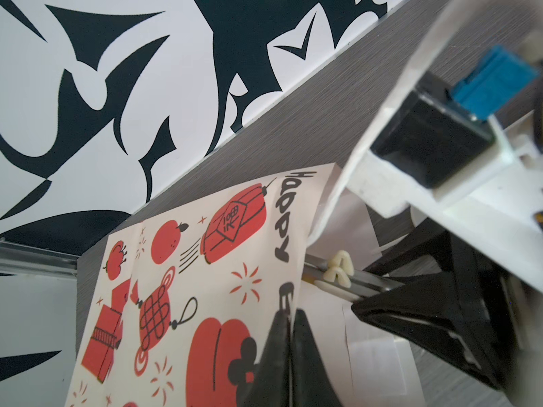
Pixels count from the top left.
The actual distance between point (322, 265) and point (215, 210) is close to 3.4 in.
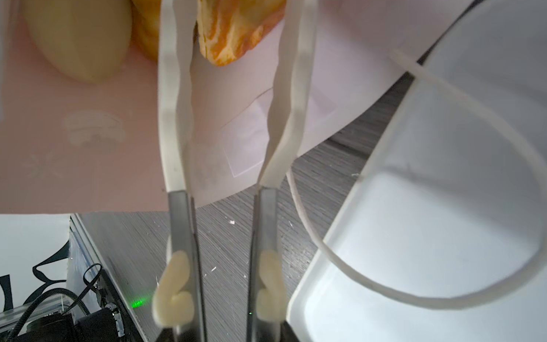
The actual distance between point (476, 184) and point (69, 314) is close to 19.5 in.
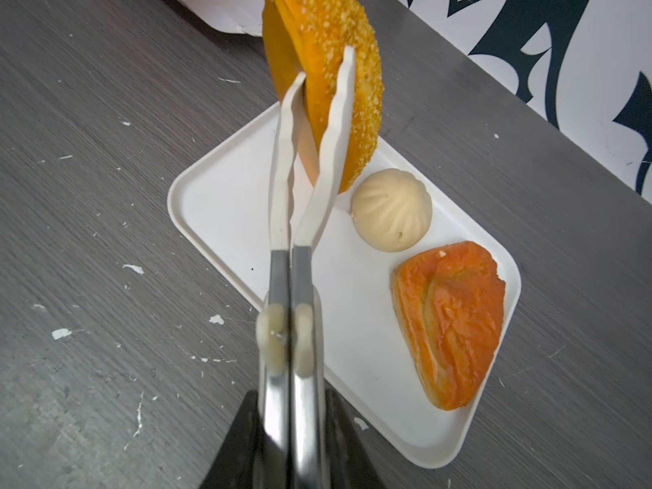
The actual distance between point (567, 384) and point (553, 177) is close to 10.1 in.
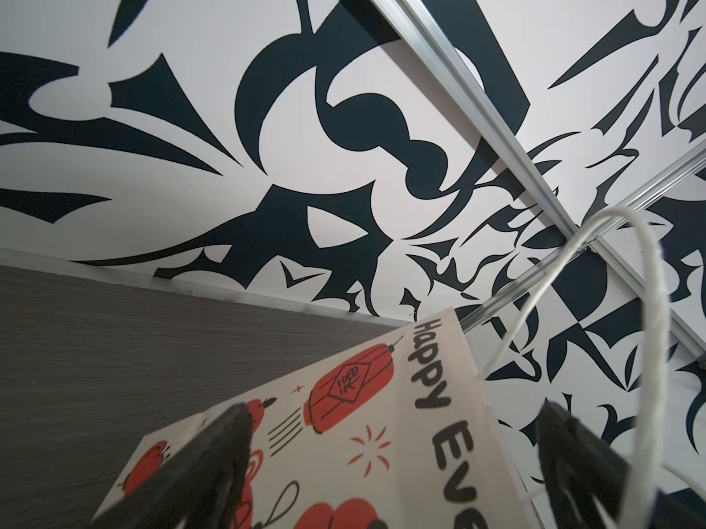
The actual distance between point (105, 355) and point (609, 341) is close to 35.2 in.
